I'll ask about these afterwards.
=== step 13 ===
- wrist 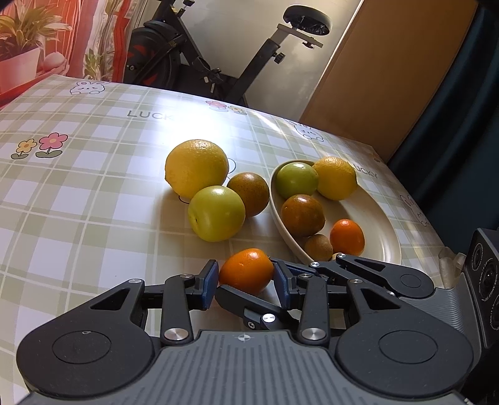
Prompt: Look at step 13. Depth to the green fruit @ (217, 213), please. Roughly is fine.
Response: Roughly 7 inches.

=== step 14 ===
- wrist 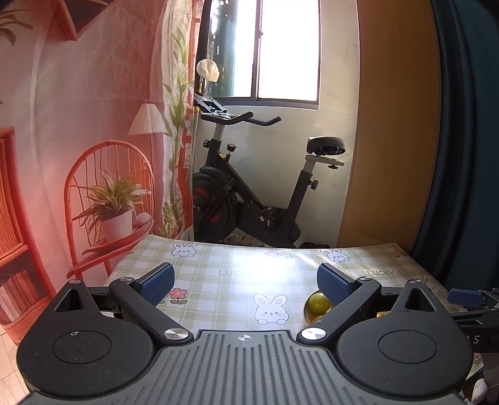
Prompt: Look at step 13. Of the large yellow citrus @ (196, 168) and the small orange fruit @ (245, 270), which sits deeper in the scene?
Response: Looks like the large yellow citrus.

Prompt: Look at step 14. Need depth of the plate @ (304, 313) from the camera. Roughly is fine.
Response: Somewhere near 16 inches.

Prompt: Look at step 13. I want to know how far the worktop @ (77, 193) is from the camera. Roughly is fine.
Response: The camera is 7 inches from the worktop @ (77, 193).

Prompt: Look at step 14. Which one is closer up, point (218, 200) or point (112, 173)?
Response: Point (112, 173).

